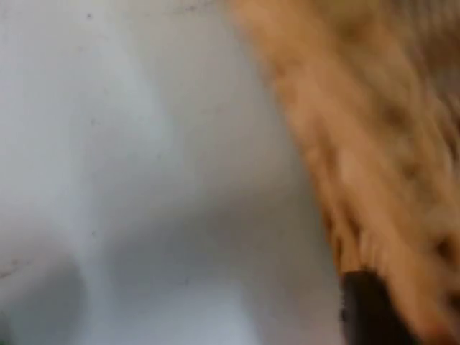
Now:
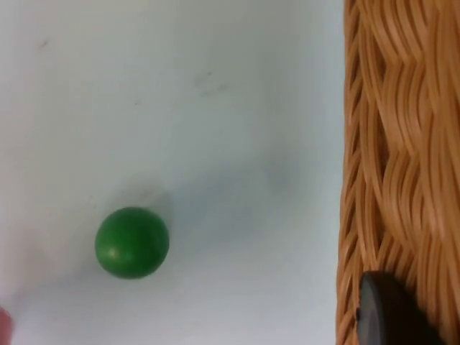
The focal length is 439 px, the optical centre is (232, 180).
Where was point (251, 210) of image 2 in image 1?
[277, 310]
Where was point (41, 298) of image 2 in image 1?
out of view
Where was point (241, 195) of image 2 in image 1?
[255, 274]
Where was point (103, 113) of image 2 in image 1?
out of view
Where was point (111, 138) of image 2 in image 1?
out of view
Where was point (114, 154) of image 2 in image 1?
out of view
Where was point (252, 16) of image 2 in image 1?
out of view
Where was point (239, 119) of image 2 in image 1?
[260, 100]
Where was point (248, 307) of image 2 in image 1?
out of view
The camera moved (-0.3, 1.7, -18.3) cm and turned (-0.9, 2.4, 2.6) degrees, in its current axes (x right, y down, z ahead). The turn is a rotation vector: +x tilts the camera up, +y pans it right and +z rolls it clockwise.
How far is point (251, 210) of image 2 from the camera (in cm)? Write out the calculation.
Match in image 1: (277, 310)
Lens distortion: small
Corrected for the turn = (277, 310) rotated by (0.9, -2.4, -2.6) degrees = (264, 300)
Disparity in y = 300 - 210 = 90 px
Pixels from centre = 300 - 180 = 120 px
Depth = (focal length · move down - pixels from centre · move ahead) / disparity = (439 · 1.7 - 120 · (-18.3)) / 90 = (746.3 - (-2196)) / 90 = 2942.3 / 90 = 32.7 cm
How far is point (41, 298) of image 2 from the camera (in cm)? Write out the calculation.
Match in image 1: out of view, so can't triangulate
Estimated depth ≈ 26.9 cm
